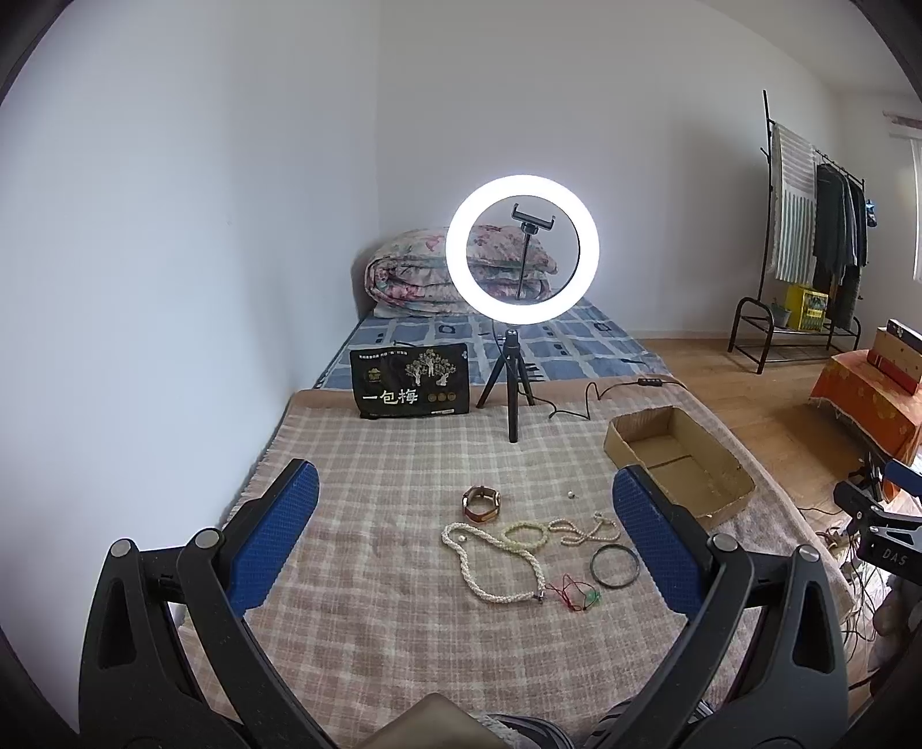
The camera sees the cardboard box @ (696, 472) at a depth of 50 centimetres.
The black bag @ (414, 381) and the cardboard box @ (696, 472) are 56 centimetres apart.
The breadth of the black bag is about 14 centimetres.
A ruler laid along the black bag would read about 23 centimetres.
Measured from the camera, the black bag is 70 centimetres away.
